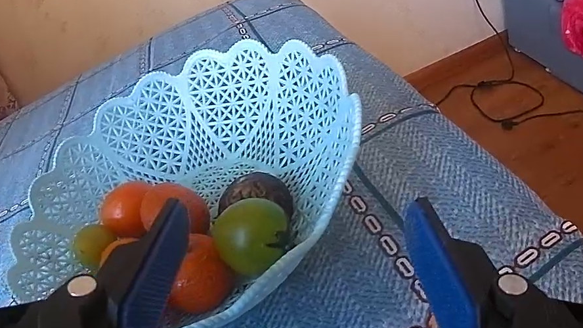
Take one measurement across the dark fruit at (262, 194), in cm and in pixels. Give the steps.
Actual span ≈ 3.4 cm
Edge pixels: (224, 191), (292, 198)
Span in the image = √((292 - 224)² + (198 - 191)²) = 68 px
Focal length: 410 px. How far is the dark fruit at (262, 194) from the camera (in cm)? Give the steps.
Depth = focal length × actual span / span in the image = 410 × 3.4 / 68 = 20.5 cm
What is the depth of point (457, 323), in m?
0.072
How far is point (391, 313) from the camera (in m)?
0.147
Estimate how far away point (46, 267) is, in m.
0.184
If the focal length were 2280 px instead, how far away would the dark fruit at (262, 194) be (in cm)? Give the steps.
Depth = focal length × actual span / span in the image = 2280 × 3.4 / 68 = 114.0 cm
